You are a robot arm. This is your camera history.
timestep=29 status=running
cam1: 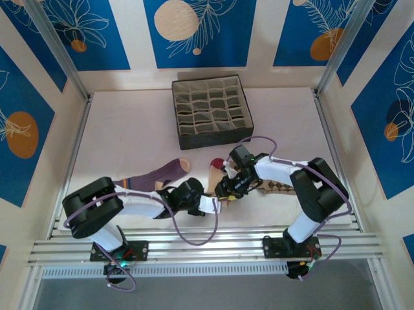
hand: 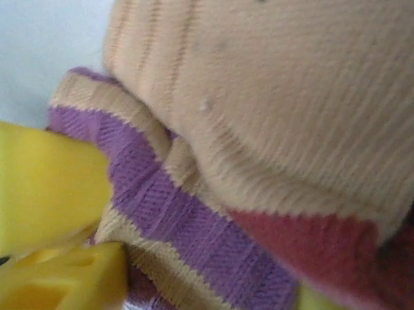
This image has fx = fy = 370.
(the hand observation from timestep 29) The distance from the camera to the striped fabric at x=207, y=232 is 0.086 m.
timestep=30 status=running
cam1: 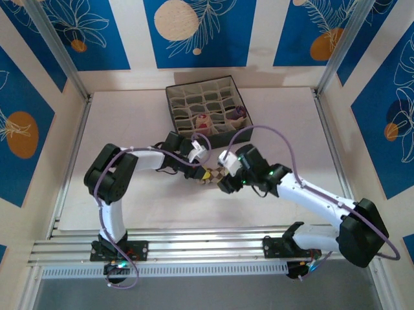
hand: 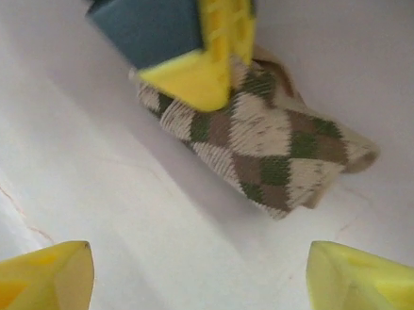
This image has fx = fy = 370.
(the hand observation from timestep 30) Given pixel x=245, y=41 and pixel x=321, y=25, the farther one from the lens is pixel x=321, y=25.
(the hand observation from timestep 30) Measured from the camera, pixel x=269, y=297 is 0.198 m away.
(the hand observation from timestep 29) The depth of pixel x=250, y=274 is 0.083 m.
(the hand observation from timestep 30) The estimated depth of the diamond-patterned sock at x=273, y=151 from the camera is 0.162 m.
